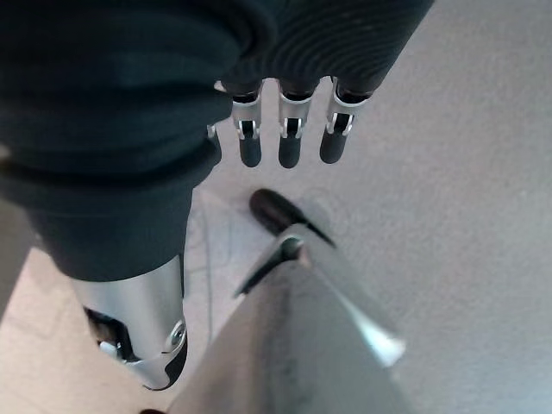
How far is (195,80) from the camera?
2.37 inches

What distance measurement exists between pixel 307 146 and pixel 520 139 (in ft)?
1.252

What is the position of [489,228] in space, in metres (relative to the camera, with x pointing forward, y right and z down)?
(0.497, 0.413, 0.017)

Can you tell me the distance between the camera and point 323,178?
53.8cm

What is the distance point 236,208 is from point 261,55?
0.484 metres

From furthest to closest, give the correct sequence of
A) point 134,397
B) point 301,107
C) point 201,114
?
point 134,397
point 301,107
point 201,114

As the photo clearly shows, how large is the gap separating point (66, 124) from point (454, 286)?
2.008ft

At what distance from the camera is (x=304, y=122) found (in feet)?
0.576

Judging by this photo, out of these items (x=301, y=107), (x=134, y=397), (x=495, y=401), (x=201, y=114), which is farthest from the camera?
(x=134, y=397)

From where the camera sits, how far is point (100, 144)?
53 mm

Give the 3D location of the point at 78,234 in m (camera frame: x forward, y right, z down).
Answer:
(0.062, -0.042, 0.003)

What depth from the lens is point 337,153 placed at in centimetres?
18.9

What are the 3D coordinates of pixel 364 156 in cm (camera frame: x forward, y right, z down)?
(52.8, 19.7, -12.2)

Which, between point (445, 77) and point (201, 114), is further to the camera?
point (445, 77)

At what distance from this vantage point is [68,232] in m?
0.062

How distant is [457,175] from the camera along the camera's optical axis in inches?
19.89

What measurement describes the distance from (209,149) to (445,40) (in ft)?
2.124

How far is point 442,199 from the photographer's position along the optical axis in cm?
50.8

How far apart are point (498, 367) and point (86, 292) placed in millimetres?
674

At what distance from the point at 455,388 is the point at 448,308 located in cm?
14.5

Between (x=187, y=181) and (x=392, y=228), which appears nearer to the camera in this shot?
(x=187, y=181)

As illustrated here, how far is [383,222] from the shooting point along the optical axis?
52.2 centimetres

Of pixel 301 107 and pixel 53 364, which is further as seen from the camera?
pixel 53 364
